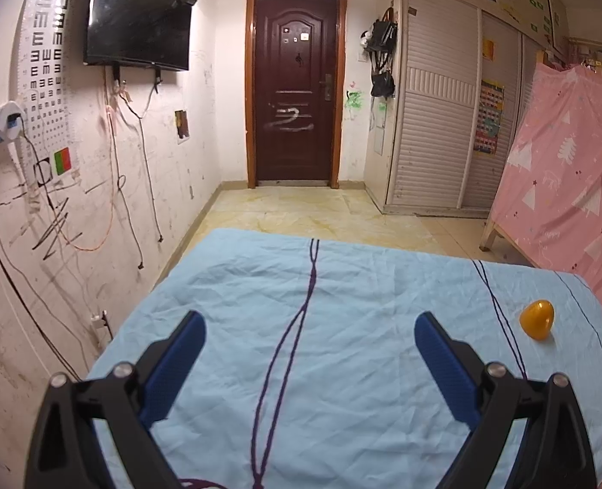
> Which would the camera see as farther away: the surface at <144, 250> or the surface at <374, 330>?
the surface at <144, 250>
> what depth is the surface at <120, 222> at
about 90.1 centimetres
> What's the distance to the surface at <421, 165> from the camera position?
about 191.2 centimetres
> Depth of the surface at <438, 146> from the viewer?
about 182.2 centimetres
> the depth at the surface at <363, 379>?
about 16.3 centimetres
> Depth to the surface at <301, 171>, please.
about 256.3 centimetres
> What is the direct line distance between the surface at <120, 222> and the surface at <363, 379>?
about 109.1 centimetres
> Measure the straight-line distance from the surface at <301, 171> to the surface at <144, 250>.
about 180.6 centimetres
